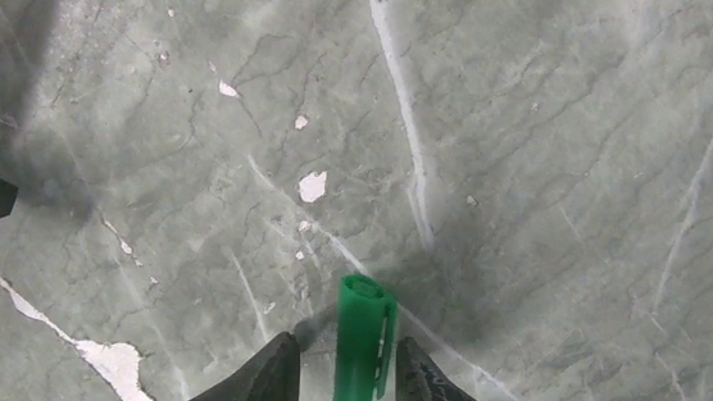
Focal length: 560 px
left/right distance from the fingertips to the green-capped marker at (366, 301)
[m] Format: JSON Use signs: + is right.
Answer:
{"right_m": 0.005}
What's the camera's distance to the green-capped marker? [m] Format: JSON
Answer:
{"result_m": 0.137}
